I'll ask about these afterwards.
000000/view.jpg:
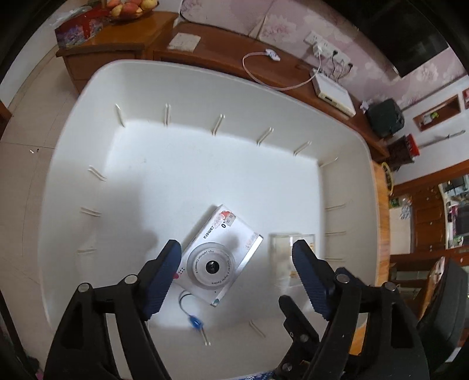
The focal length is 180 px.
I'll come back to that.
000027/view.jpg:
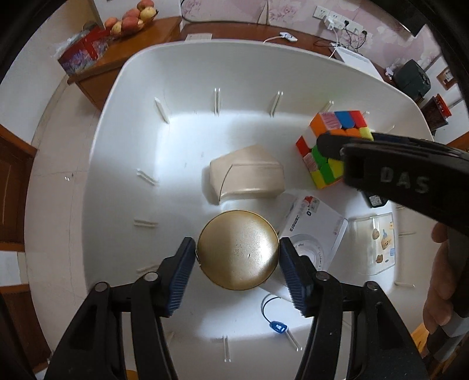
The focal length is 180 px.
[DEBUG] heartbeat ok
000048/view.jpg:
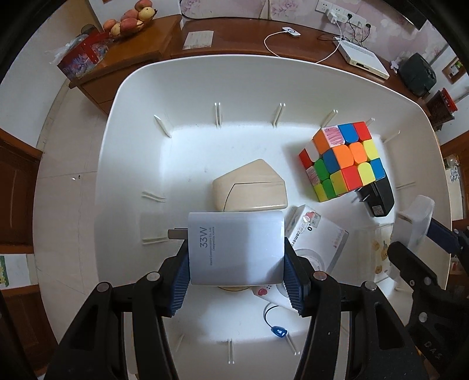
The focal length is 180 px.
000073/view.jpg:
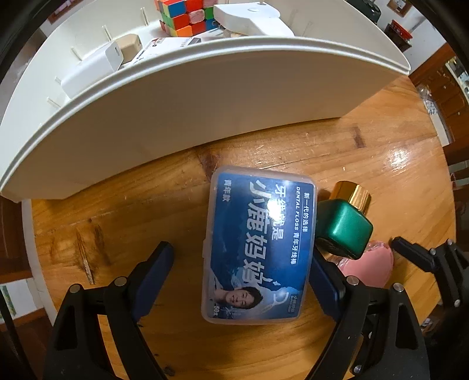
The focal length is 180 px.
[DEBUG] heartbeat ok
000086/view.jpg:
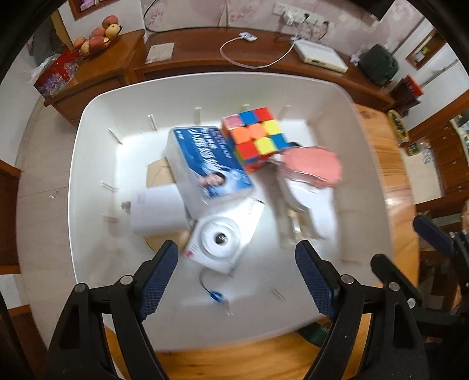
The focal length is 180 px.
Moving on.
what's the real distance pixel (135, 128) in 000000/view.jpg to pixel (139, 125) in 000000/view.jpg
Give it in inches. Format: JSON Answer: {"value_in": 0.2}
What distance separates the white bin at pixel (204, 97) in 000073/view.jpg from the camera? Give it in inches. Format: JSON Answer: {"value_in": 2.5}
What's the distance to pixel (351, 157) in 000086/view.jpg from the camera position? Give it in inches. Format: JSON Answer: {"value_in": 7.4}
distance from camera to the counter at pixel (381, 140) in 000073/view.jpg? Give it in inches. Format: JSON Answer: {"value_in": 5.2}
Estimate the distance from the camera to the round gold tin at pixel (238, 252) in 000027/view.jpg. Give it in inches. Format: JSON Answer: {"value_in": 4.0}
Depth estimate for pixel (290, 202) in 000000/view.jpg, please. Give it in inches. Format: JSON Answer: {"value_in": 8.7}
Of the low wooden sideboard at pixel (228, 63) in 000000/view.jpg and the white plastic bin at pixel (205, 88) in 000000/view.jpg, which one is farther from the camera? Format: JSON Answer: {"value": "low wooden sideboard"}
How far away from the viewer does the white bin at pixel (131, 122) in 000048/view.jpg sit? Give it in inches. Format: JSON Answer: {"value_in": 4.1}
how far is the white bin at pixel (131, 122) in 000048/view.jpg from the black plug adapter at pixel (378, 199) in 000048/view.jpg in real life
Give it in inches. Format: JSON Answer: {"value_in": 9.1}
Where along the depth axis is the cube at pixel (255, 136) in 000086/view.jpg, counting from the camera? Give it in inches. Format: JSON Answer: {"value_in": 6.6}
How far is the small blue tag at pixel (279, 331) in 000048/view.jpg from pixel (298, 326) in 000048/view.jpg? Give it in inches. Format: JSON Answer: {"value_in": 0.9}
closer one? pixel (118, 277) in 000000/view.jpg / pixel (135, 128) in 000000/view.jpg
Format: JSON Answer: {"value": "pixel (118, 277) in 000000/view.jpg"}
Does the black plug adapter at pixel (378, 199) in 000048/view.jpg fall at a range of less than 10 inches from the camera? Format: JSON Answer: {"value": true}
